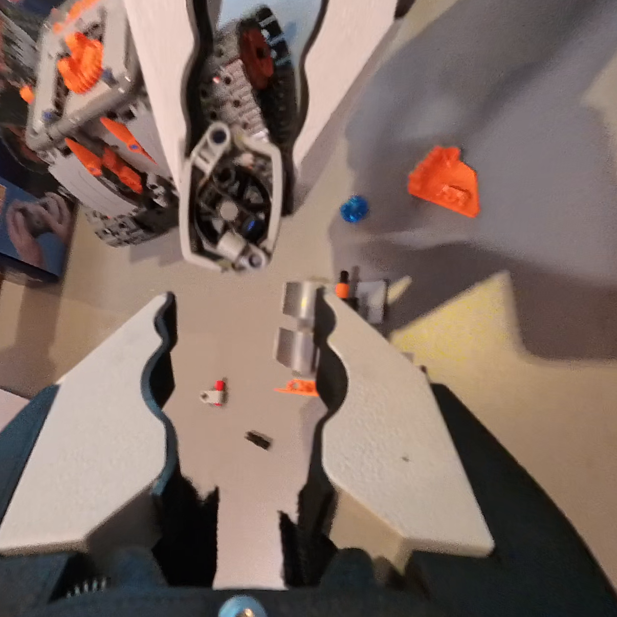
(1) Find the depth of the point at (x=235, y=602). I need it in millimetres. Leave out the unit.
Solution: 48
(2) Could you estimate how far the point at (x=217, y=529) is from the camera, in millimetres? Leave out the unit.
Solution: 233
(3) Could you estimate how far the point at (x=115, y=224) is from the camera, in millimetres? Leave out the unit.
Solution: 286
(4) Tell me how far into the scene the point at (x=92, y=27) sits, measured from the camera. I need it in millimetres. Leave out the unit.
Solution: 222
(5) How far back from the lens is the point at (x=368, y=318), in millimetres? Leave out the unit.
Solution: 236
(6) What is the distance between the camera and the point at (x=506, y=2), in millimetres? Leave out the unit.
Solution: 261
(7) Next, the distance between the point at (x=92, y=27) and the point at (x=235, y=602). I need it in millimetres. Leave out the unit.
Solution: 281
